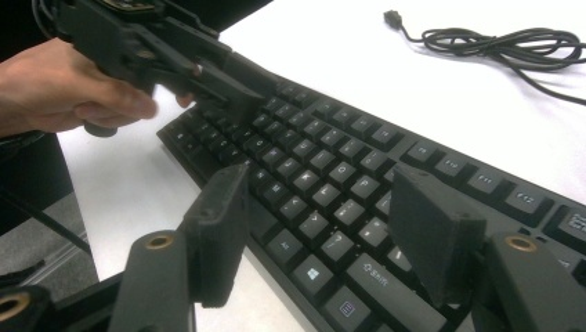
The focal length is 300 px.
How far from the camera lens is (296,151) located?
0.705ft

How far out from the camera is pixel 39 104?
0.22m

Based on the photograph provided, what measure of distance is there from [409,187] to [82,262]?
1331 millimetres

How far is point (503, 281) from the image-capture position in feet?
0.19

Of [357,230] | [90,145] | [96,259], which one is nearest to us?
[357,230]

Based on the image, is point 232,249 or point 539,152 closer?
point 232,249

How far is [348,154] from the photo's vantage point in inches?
7.82

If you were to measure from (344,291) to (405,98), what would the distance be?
0.577 ft

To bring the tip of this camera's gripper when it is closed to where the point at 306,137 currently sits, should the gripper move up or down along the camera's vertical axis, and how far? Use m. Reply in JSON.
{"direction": "up", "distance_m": 0.028}

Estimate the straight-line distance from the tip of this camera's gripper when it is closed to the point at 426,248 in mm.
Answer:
45

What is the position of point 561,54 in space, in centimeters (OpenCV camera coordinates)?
(20.9, -8.6, 23.2)

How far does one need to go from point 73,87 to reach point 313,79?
20.8 cm

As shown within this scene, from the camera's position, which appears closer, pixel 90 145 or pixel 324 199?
pixel 324 199

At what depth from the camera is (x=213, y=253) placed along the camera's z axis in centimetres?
6.9

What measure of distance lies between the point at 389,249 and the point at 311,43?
0.29 meters

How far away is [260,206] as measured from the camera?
0.635 ft

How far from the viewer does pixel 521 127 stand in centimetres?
20.2

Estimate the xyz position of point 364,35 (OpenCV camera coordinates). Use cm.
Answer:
(8.3, -15.2, 34.9)

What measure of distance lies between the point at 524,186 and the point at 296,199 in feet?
0.40

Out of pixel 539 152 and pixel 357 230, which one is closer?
pixel 357 230

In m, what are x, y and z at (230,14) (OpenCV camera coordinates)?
(-0.109, -0.264, 0.522)

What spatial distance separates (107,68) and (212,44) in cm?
7.3

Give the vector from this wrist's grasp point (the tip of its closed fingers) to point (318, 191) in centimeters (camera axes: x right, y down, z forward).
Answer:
(0.7, 0.9, 7.3)

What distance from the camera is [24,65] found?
21.4cm

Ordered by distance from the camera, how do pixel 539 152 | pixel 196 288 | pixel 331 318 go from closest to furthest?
pixel 196 288
pixel 331 318
pixel 539 152

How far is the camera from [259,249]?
0.18 m

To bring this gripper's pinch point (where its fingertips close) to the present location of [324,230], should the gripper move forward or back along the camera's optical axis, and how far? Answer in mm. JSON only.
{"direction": "forward", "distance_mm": 56}
